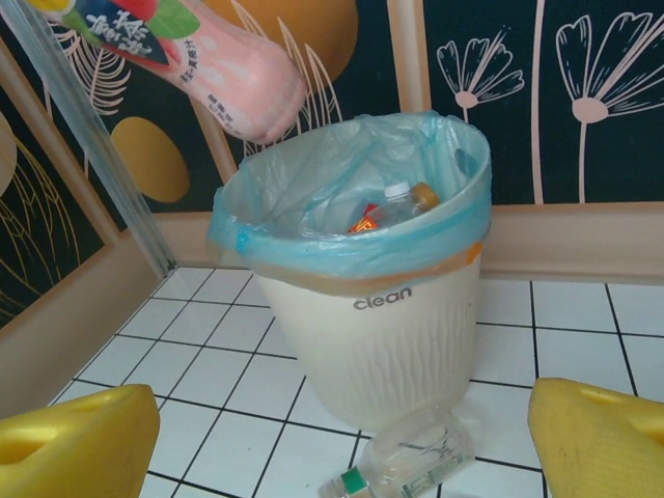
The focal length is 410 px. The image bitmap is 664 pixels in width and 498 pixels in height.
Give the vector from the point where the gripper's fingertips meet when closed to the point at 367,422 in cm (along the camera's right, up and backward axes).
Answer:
(3.9, -16.0, -37.6)

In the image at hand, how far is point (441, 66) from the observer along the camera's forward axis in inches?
20.92

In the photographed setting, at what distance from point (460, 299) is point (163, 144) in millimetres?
625

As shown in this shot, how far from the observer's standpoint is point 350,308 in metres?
0.33

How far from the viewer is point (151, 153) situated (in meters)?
0.78

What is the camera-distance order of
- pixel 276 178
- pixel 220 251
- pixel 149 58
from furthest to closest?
pixel 276 178 → pixel 220 251 → pixel 149 58

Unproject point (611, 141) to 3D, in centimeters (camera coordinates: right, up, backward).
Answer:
(35.9, 14.3, -52.1)

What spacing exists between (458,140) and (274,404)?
1.333ft

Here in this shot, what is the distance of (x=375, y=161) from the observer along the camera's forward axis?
50.4cm

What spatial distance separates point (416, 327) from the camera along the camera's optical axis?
375 millimetres

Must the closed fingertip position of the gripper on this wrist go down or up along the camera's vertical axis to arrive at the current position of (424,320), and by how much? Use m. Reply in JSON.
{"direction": "down", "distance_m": 0.026}

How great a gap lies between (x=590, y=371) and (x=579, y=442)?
0.51m

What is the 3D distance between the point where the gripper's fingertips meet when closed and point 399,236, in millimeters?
221

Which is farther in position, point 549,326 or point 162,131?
point 162,131

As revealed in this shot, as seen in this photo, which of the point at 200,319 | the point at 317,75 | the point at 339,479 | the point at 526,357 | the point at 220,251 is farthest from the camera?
the point at 200,319

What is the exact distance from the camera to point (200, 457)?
0.51 m

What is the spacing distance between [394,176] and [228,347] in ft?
1.25

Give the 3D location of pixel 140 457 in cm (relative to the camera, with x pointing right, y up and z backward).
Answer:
(-4.1, -4.4, -8.7)

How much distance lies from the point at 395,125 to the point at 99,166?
0.62 metres

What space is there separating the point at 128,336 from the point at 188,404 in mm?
237

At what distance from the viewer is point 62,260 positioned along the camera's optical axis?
743 mm

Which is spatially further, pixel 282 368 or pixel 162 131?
pixel 162 131

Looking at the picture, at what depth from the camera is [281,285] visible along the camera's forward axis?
1.147 ft

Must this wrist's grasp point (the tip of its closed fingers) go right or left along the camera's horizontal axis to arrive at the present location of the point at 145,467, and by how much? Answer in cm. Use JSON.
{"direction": "left", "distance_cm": 4.3}

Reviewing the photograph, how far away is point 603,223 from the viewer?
587 millimetres

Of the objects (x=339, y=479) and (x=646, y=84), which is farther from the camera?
(x=646, y=84)

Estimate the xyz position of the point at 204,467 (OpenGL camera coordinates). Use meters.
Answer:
(-0.156, -0.264, -0.501)
